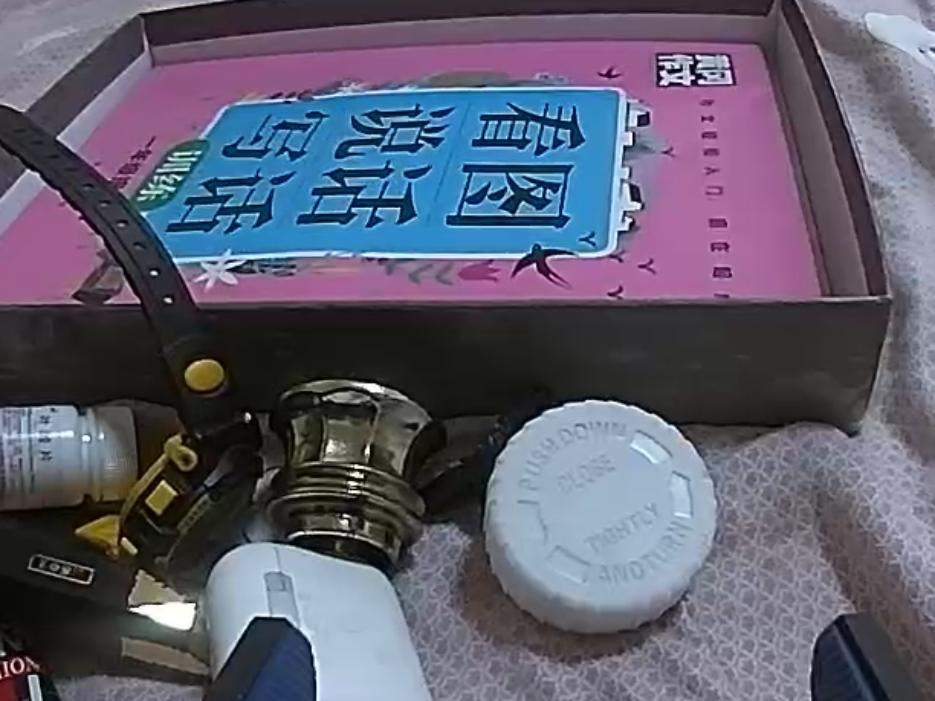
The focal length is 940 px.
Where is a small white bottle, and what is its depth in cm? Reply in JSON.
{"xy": [54, 455], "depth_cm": 21.9}
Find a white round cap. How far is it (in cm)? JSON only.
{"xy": [599, 536], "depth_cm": 19.4}
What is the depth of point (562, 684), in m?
0.191
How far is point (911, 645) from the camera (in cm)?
18.6
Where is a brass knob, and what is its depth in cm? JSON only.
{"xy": [352, 475], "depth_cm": 20.7}
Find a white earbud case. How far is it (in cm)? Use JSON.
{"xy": [336, 666], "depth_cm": 17.4}
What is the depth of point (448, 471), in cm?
22.0
